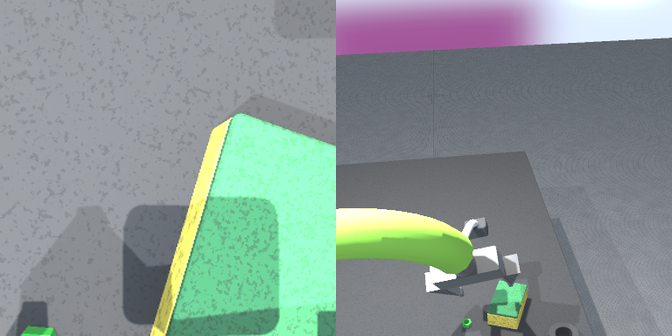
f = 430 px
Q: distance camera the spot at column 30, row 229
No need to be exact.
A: 0.17 meters
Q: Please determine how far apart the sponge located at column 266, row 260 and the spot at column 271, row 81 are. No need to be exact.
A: 0.08 meters
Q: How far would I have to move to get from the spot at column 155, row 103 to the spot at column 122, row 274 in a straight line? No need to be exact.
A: 0.07 meters
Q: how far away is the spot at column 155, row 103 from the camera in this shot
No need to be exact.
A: 0.17 meters
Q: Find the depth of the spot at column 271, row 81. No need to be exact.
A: 0.18 meters
